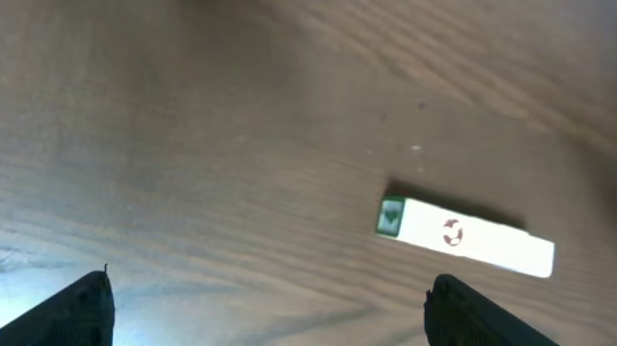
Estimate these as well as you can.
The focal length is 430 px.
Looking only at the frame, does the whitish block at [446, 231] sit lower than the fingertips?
no
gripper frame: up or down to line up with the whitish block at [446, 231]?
down
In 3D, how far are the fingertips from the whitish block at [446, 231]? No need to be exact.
25 centimeters
